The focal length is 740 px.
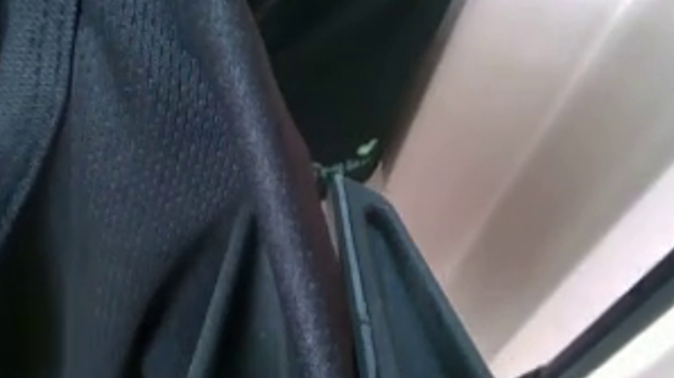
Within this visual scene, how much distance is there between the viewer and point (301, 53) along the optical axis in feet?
1.836

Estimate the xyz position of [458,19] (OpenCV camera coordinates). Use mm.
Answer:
(92, -130, 584)

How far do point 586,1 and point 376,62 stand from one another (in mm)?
159

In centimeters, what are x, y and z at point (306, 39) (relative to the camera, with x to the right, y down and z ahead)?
(-2.3, -11.1, 55.2)

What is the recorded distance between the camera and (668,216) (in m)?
0.574

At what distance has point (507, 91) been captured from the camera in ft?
2.089

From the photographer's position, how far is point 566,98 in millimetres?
639

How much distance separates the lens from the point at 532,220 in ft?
2.326

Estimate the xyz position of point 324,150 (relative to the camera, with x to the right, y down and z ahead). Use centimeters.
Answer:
(-1.2, -3.3, 65.0)

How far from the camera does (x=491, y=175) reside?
28.26 inches

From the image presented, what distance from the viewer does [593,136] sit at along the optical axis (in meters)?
0.626

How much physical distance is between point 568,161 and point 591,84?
72 mm

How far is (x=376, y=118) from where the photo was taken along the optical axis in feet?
2.117

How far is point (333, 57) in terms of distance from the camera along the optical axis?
569 mm
